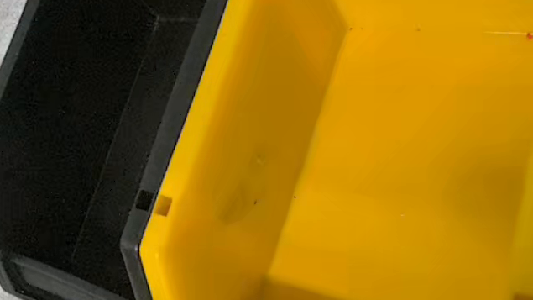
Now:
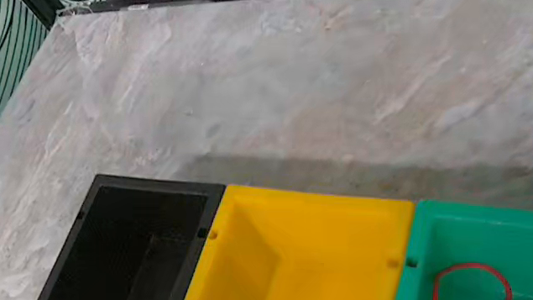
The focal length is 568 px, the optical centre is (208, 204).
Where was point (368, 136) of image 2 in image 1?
out of view
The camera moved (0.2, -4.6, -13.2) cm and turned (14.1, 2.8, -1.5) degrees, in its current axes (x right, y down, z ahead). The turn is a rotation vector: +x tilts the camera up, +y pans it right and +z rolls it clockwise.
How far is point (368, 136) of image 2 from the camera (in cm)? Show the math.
Same point in image 1: out of view, so can't triangulate
Estimated depth ≈ 43.5 cm
